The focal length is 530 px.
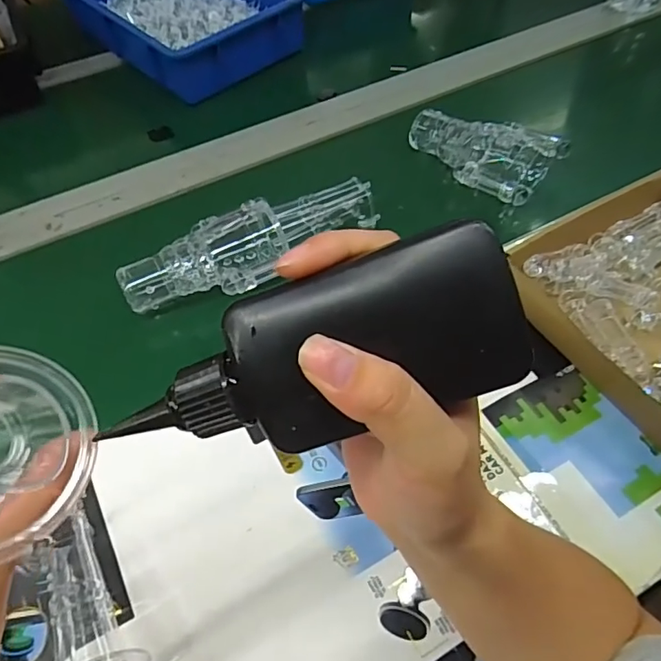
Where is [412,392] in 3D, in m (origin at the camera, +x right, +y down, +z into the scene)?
(0.024, 0.018, 0.157)

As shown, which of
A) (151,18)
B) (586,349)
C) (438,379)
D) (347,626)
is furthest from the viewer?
(151,18)

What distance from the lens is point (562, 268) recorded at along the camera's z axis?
542mm

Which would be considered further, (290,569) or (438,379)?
(290,569)

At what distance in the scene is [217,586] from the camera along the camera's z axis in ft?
1.367

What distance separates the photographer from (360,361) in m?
0.156

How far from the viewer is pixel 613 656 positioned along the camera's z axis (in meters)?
0.293

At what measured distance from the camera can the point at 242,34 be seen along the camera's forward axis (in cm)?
80.5

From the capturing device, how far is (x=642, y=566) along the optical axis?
412mm

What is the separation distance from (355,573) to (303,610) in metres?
0.047

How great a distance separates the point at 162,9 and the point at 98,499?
2.783 ft

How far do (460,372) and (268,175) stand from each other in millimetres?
630

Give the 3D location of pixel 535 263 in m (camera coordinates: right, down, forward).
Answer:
(0.213, -0.070, 0.550)

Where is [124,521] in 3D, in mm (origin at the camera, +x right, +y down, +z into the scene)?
(-173, 161, 446)

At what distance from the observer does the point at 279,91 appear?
3.096 feet

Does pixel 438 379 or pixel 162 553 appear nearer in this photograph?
pixel 438 379

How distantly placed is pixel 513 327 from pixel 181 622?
1.212 ft

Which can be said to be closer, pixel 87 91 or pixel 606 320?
pixel 606 320

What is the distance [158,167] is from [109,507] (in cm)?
48.3

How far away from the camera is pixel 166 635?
396 mm

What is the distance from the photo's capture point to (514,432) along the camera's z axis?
482 millimetres

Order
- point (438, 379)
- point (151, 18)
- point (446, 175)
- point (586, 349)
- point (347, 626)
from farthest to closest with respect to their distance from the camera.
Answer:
point (151, 18) → point (446, 175) → point (586, 349) → point (347, 626) → point (438, 379)

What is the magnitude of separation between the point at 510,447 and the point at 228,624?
0.905 ft
